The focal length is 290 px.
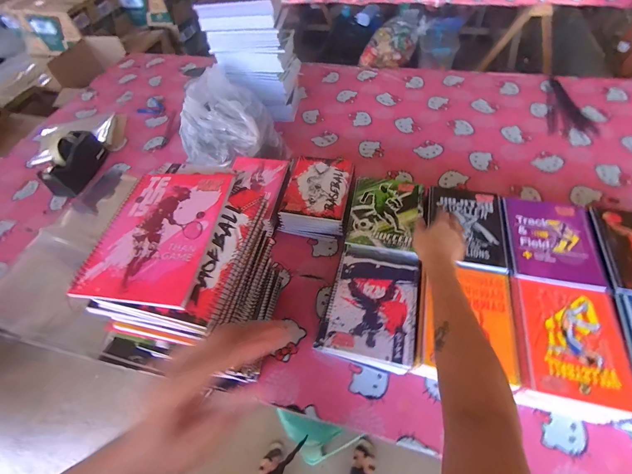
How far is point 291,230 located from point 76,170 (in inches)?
29.78

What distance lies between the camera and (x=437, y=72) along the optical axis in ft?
3.877

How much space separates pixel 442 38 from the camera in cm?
228.7

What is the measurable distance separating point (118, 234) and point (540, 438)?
73.6 cm

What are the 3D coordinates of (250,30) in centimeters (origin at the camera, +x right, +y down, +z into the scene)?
(-18.1, -57.1, 81.1)

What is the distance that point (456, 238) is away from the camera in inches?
20.68

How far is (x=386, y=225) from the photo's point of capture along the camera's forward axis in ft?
2.132

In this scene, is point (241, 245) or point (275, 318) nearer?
point (241, 245)

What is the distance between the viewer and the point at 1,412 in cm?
150.2

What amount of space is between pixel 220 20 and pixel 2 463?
215.0 cm

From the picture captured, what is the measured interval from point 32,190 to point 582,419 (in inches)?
59.12

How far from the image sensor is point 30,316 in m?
0.694

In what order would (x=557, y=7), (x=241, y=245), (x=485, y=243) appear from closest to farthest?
(x=241, y=245)
(x=485, y=243)
(x=557, y=7)

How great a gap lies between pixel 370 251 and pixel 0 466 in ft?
6.772

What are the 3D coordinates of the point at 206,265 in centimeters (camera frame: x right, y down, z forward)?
(-13.3, 3.5, 35.8)

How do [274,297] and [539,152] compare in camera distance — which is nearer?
[274,297]

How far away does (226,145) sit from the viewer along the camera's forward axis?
79.8 cm

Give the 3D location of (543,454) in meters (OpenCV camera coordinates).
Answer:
(0.376, 0.360, 0.485)

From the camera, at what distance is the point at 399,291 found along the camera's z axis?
565mm

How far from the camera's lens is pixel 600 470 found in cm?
46.1

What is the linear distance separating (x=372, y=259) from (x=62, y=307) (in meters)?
0.779

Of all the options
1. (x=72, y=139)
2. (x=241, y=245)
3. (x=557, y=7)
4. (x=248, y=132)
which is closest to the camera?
(x=241, y=245)
